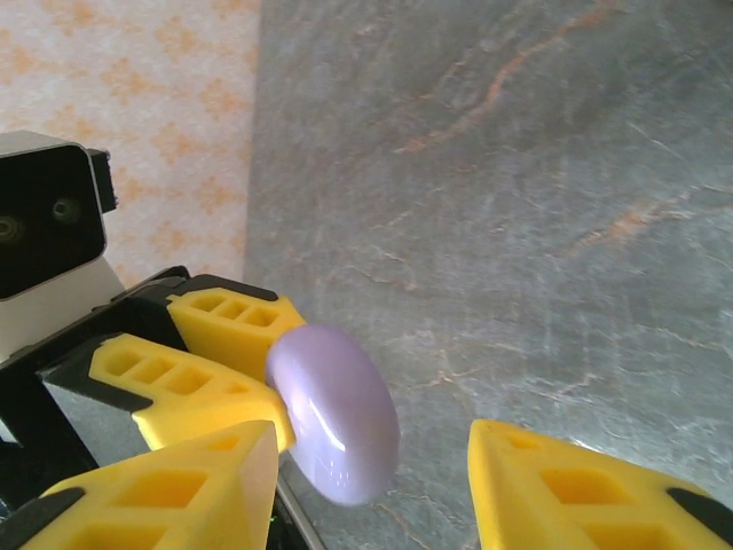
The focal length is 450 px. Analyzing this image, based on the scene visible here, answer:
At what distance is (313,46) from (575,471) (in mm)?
481

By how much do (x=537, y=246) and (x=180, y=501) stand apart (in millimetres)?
207

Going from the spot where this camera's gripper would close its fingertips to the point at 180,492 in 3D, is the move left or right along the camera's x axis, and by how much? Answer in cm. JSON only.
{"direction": "left", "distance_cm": 3.1}

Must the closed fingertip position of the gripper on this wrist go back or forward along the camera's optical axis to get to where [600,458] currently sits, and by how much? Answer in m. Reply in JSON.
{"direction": "back", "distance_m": 0.022}

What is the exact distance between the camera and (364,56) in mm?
376

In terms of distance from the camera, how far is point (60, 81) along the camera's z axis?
568 mm

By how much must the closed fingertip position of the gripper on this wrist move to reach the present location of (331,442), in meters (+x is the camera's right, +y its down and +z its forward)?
(-0.010, 0.007, 0.016)

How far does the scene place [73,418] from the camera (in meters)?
0.12

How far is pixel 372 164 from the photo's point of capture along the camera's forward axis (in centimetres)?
36.7

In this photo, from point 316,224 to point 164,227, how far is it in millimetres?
341

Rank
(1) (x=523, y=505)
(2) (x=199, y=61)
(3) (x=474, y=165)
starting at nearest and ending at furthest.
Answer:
(1) (x=523, y=505) < (3) (x=474, y=165) < (2) (x=199, y=61)

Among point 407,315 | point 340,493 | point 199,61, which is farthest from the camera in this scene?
point 199,61

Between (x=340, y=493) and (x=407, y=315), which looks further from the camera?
(x=407, y=315)

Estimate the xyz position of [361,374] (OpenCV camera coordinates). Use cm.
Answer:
(-0.3, 2.6, 11.5)

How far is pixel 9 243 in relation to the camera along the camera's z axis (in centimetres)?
12.8

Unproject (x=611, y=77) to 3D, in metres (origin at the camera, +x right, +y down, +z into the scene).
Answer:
(0.108, -0.088, 0.201)

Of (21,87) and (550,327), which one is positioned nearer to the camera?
(550,327)

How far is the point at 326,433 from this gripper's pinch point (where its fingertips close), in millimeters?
21

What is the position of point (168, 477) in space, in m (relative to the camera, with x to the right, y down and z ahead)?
(-0.032, 0.033, 0.070)

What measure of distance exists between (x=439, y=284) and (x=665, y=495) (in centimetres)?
24.1

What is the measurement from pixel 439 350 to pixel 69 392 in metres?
0.22

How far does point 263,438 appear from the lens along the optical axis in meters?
0.08

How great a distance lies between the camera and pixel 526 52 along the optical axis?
0.24m

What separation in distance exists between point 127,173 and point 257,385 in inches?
24.59

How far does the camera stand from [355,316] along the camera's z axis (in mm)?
393

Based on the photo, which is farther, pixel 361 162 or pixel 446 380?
pixel 361 162

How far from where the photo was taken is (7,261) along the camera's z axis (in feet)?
0.42
